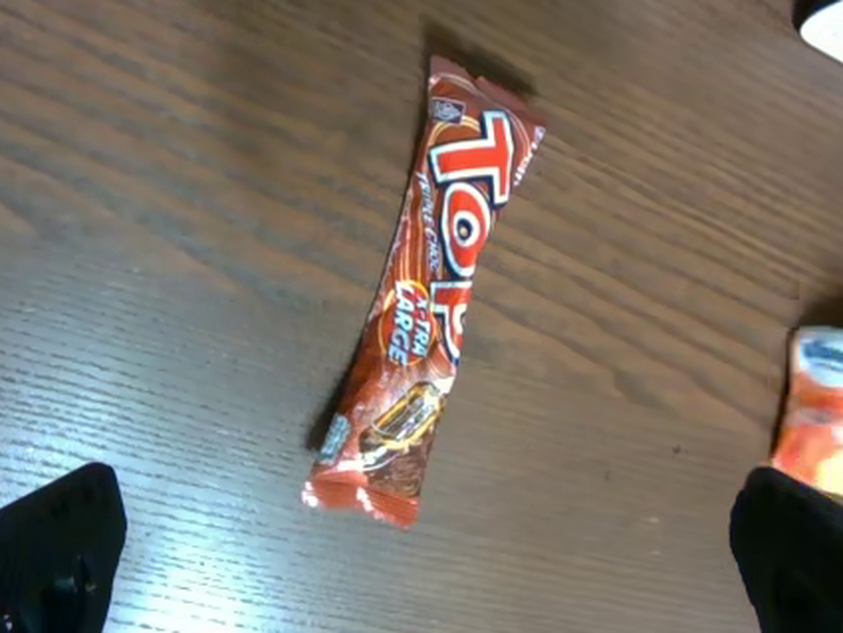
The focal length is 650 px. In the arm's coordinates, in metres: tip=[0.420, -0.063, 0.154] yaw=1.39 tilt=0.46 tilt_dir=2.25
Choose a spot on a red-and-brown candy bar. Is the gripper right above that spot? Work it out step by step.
Red-and-brown candy bar: pixel (482, 135)
Going straight down, the gripper lands at: (290, 320)
Error right in the image: about 0.062 m
Error up in the image: about 0.068 m
Image right, in the arm's axes = (cos(yaw), sin(yaw)) = (cos(1.39), sin(1.39)) = (0.180, 0.984)
Image up, in the arm's axes = (-sin(yaw), cos(yaw)) = (-0.984, 0.180)
Move = error right * image right + error up * image up = 0.062 * (0.180, 0.984) + 0.068 * (-0.984, 0.180) = (-0.056, 0.073) m
Goal = tip + move = (0.420, -0.063) + (-0.056, 0.073) = (0.364, 0.010) m
Length of the move = sqrt((-0.056)^2 + 0.073^2) = 0.092 m
Lined up (within 0.02 m)? 0.092 >= 0.02, so no
